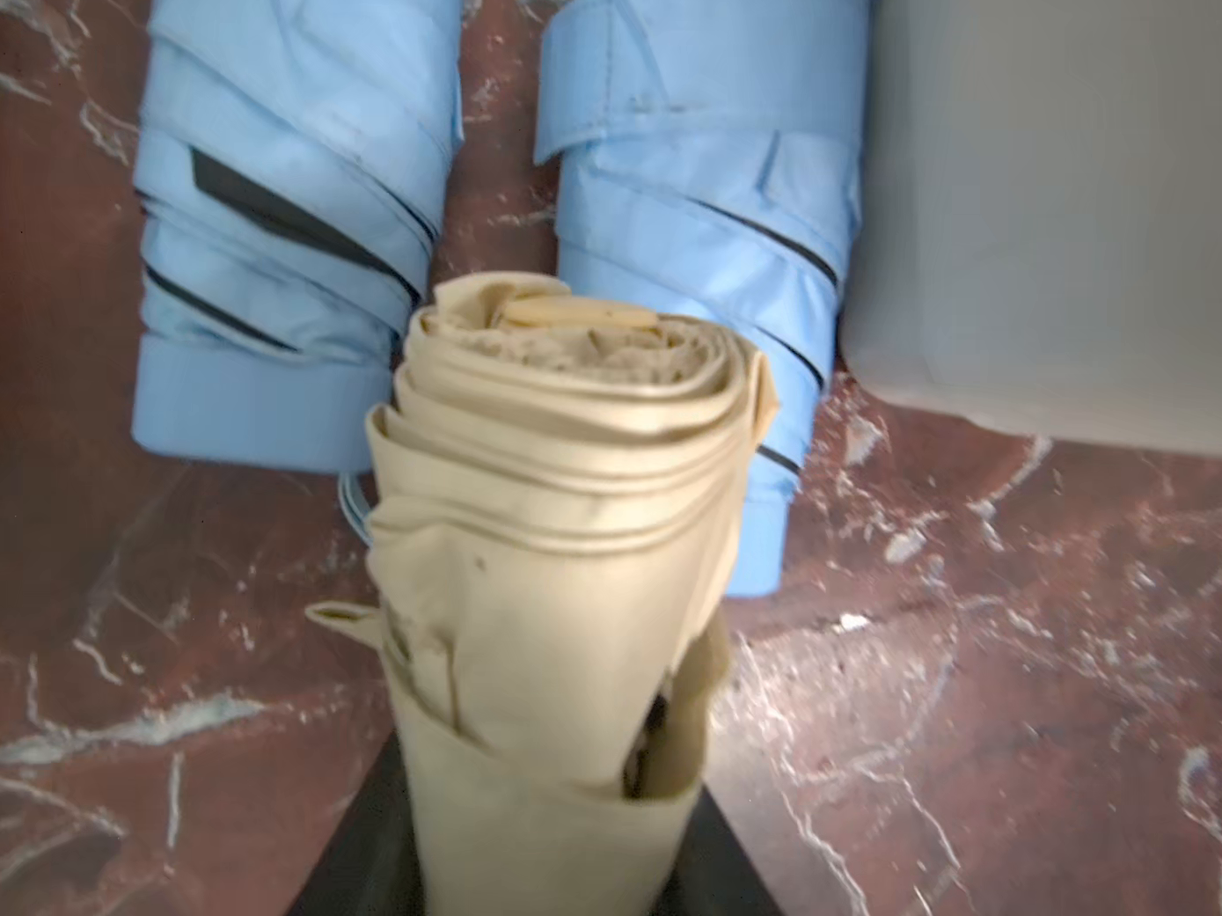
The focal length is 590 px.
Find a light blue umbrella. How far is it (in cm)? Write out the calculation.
Location: (708, 42)
Edge pixels: (557, 219), (852, 239)
Span in the image = sqrt((852 - 557)^2 + (239 - 219)^2) = 296 px
Real span: about 6.7 cm
Depth = focal length * real span / span in the image = 590 * 6.7 / 296 = 13.4 cm
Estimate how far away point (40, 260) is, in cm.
14.8
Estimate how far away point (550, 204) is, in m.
0.163
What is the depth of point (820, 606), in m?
0.170
